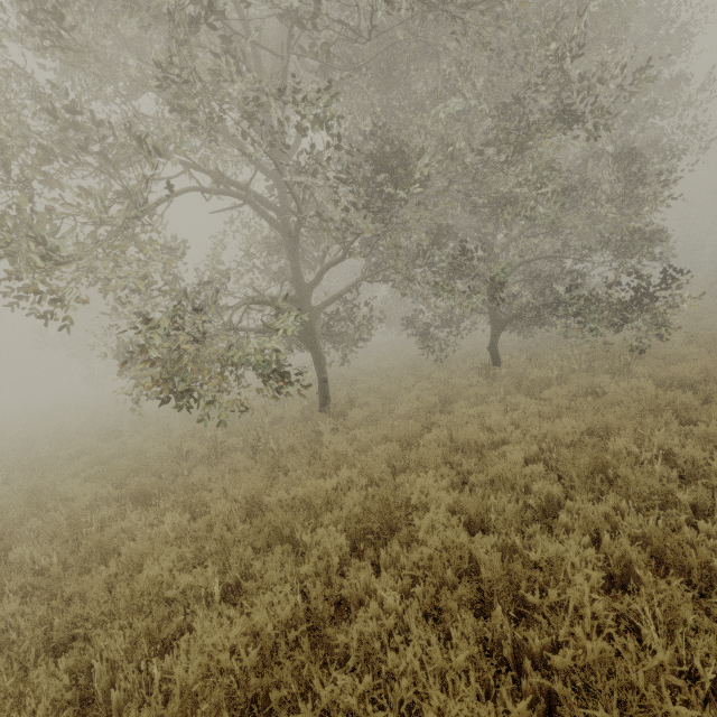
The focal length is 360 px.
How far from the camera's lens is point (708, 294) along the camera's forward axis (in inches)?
948

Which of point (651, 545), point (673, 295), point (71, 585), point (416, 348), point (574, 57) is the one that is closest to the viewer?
point (651, 545)

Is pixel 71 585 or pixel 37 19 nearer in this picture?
pixel 71 585

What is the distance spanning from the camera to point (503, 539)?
157 inches

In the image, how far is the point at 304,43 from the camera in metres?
10.5

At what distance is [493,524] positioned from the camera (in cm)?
439

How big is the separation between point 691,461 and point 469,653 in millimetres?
4352

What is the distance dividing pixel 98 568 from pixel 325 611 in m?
3.43

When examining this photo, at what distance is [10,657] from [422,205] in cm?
926

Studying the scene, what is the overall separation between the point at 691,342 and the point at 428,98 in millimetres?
11050

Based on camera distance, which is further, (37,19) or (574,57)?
(574,57)

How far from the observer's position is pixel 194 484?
7082 millimetres

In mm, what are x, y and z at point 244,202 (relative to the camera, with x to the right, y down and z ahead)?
(-3028, -4162, 9547)

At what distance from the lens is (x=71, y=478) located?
8.65 metres

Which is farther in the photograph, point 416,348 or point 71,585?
point 416,348

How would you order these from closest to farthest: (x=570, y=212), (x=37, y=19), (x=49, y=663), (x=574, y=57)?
(x=49, y=663), (x=37, y=19), (x=574, y=57), (x=570, y=212)

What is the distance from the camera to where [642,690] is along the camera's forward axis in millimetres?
2043

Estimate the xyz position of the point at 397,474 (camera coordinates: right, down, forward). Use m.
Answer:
(0.66, 1.99, 6.17)

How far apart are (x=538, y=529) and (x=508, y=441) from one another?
2830 mm

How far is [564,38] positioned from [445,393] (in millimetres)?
9912

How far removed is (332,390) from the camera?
13570 mm

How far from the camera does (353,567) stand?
13.2 ft

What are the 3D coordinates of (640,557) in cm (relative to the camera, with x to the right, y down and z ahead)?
(246, 173, 312)
